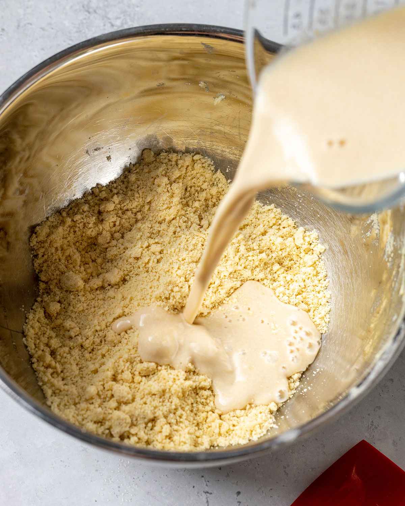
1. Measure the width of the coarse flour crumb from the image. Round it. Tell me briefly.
The width of the coarse flour crumb is 16 cm.
